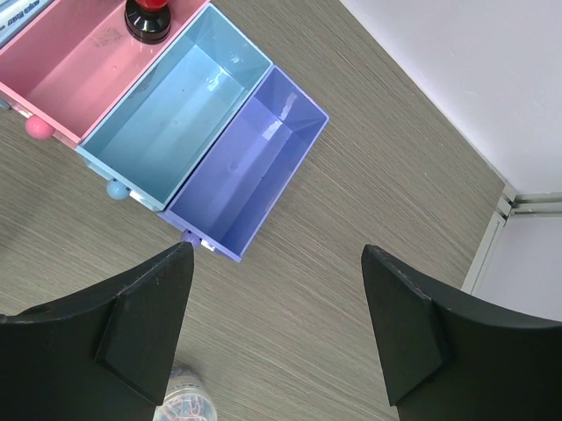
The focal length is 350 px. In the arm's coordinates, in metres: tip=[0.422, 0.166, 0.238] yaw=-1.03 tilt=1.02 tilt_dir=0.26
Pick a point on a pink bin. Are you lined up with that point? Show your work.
Pink bin: pixel (71, 65)
Going straight down, the gripper lands at: (205, 245)
Error right in the image ≈ -0.112 m
Error up in the image ≈ 0.159 m
Image right, in the arm's axes = (cos(yaw), sin(yaw)) = (cos(-1.03), sin(-1.03)) = (0.515, -0.857)
Image up, in the arm's axes = (-sin(yaw), cos(yaw)) = (0.857, 0.515)
Move = error right × image right + error up × image up = -0.112 × (0.515, -0.857) + 0.159 × (0.857, 0.515) = (0.079, 0.178) m
Target = tip + move = (0.422, 0.166) + (0.079, 0.178) = (0.501, 0.344) m
Distance to move = √(0.079² + 0.178²) = 0.195 m
Lined up (within 0.02 m)? 0.195 ≥ 0.02, so no
